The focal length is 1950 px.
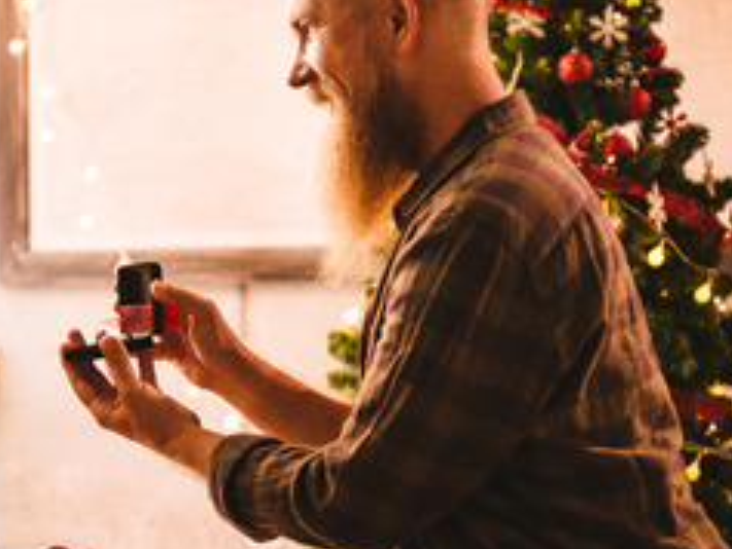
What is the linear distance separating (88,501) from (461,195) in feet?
7.87

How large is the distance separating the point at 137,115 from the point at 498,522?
2.40m

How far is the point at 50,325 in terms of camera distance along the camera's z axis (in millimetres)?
4305

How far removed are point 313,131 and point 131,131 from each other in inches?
16.0

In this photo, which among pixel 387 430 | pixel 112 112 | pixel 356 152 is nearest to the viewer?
pixel 387 430

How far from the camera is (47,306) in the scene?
4302 mm

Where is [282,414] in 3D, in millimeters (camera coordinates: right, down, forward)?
(-116, 194, 2677)

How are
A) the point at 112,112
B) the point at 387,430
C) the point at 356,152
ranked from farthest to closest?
the point at 112,112 > the point at 356,152 > the point at 387,430

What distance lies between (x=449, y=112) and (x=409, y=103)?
49 mm

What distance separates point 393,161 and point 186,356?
0.48 m

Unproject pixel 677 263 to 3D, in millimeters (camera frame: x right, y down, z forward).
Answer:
(522, -18, 3298)

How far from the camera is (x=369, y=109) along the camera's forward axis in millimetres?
2372

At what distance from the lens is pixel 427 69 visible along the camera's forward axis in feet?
7.68

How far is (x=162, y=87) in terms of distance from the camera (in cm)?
427

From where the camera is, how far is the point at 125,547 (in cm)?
427

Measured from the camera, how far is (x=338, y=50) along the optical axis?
236 centimetres

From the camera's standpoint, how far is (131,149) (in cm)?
428

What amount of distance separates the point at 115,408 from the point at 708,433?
124cm

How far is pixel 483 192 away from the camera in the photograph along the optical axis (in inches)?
81.1

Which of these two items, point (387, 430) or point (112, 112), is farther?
point (112, 112)

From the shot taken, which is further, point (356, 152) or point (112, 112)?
point (112, 112)

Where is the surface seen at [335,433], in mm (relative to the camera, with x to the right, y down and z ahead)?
(-43, 217, 2653)
